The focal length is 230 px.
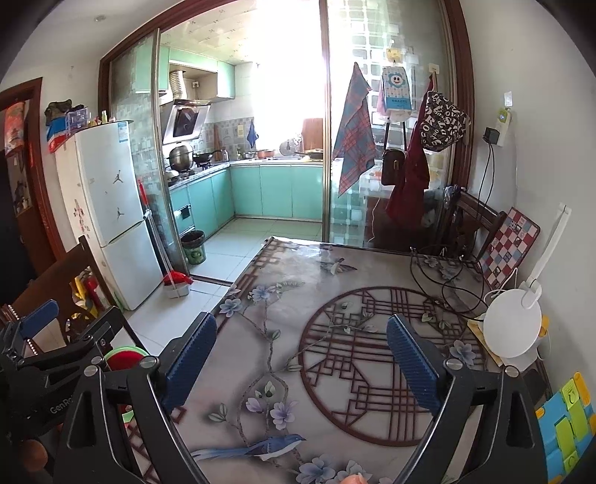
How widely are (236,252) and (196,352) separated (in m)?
2.277

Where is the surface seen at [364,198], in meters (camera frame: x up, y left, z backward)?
(0.301, -0.375, -1.235)

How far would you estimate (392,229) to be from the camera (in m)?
1.203

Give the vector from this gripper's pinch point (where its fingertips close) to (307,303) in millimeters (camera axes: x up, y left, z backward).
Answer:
(-93, -23, -433)

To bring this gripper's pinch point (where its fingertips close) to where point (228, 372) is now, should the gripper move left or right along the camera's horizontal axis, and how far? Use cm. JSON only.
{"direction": "left", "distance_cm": 13.5}

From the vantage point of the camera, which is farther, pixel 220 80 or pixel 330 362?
pixel 220 80

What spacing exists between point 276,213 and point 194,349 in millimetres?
2941

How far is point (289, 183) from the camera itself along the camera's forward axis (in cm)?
272.4

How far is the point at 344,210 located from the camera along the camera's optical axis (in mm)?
1301

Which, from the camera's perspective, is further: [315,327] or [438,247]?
[438,247]

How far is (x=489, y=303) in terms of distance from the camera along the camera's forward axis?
487mm

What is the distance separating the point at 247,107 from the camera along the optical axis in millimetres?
2839

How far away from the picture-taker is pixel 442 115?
0.733m

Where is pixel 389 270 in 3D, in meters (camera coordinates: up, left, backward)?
(-0.059, -0.286, -0.676)

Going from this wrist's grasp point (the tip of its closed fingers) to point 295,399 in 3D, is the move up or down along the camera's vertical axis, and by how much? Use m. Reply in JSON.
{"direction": "down", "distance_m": 0.222}

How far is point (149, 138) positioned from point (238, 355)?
5.790ft

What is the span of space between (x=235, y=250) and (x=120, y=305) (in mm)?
1290

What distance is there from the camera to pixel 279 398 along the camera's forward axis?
34.3cm

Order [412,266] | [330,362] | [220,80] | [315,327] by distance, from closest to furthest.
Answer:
[330,362] → [315,327] → [412,266] → [220,80]

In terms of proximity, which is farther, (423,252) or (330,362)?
(423,252)

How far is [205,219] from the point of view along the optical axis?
8.111 feet

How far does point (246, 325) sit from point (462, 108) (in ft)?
4.463

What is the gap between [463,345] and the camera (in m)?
0.398

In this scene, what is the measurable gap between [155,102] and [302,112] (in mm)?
2105

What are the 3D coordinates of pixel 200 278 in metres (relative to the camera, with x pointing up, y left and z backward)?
(-0.241, 0.865, -1.902)

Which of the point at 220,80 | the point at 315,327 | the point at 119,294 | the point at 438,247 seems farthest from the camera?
the point at 220,80

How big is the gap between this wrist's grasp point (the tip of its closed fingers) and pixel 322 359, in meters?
0.341
